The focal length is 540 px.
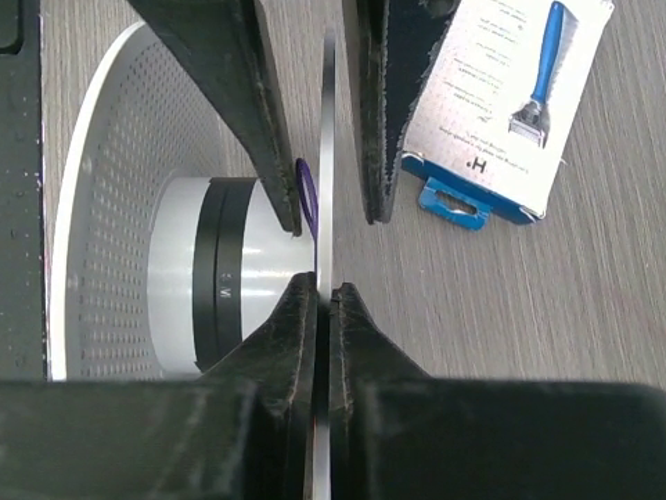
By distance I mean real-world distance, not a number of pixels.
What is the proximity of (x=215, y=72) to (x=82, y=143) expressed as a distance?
5.4 centimetres

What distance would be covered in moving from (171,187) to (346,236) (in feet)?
0.626

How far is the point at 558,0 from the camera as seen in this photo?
398 millimetres

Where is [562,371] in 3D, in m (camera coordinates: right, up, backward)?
(0.167, -0.089, -0.397)

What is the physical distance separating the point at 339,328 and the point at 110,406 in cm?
7.5

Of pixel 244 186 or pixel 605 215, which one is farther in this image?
pixel 605 215

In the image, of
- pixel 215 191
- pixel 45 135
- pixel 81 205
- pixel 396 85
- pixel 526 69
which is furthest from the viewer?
pixel 526 69

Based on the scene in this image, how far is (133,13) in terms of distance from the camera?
37.6 centimetres

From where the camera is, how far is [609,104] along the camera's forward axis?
43.4 centimetres

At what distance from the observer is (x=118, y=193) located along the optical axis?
0.166 metres

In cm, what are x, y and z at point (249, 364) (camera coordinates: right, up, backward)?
(-1.3, -1.8, -8.8)

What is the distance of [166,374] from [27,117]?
9.60 inches

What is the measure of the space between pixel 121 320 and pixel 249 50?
10.1cm

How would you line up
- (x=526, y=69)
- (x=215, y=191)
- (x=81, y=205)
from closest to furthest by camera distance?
1. (x=81, y=205)
2. (x=215, y=191)
3. (x=526, y=69)

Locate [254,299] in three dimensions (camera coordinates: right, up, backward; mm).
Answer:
(-28, -17, -190)

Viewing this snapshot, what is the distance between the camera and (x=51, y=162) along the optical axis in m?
0.354

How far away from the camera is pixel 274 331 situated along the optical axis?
4.10 inches

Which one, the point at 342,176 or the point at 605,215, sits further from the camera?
the point at 605,215

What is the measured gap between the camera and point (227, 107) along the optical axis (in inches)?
4.70

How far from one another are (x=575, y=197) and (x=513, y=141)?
8.1 centimetres

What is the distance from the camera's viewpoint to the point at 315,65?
395 millimetres

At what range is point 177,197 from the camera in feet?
0.657

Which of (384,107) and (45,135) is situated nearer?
(384,107)
